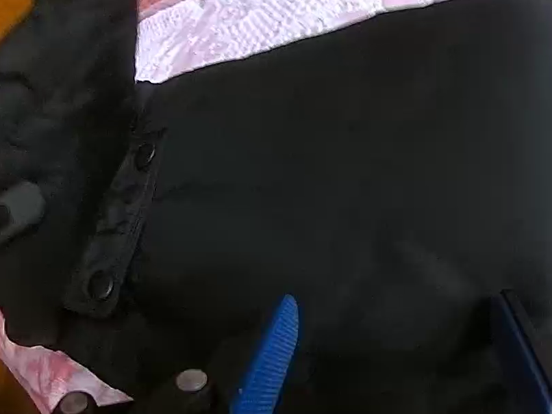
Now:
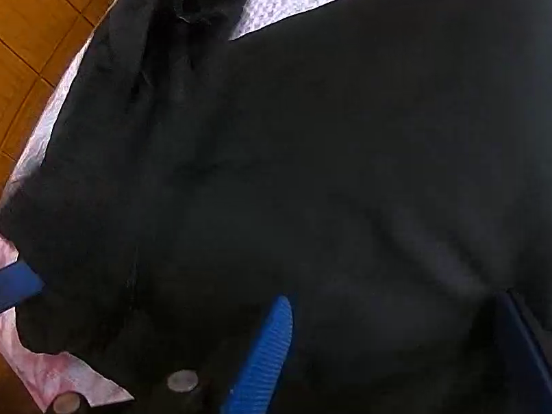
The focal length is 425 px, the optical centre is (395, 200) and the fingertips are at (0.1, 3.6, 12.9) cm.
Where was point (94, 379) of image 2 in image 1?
[98, 384]
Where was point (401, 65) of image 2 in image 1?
[408, 91]
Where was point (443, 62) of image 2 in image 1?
[448, 90]
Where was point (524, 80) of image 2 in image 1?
[524, 108]
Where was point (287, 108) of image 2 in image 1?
[300, 130]
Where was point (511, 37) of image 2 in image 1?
[512, 67]
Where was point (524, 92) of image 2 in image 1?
[524, 120]
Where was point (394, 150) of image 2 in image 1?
[402, 173]
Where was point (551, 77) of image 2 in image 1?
[549, 106]
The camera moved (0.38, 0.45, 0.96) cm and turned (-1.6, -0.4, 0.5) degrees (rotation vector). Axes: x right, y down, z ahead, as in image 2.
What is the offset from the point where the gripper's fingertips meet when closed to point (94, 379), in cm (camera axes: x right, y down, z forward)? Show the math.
In image 1: (98, 384)
Lens distortion: too large to triangulate
Depth ≈ 22.0 cm
Right of the camera ≈ -21.0 cm
Down from the camera ≈ 12.5 cm
From the fingertips = (right, down, depth) - fingertips = (-21.0, 12.5, 22.0) - (0.1, 3.6, 12.9) = (-21.1, 8.9, 9.1) cm
Between the fingers? no
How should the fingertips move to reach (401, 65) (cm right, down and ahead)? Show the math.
In image 1: (408, 91)
Lens distortion: too large to triangulate
Depth ≈ 15.5 cm
Right of the camera ≈ 0.2 cm
Down from the camera ≈ -5.1 cm
From the fingertips = (right, down, depth) - fingertips = (0.2, -5.1, 15.5) - (0.1, 3.6, 12.9) = (0.1, -8.7, 2.6) cm
Between the fingers? no
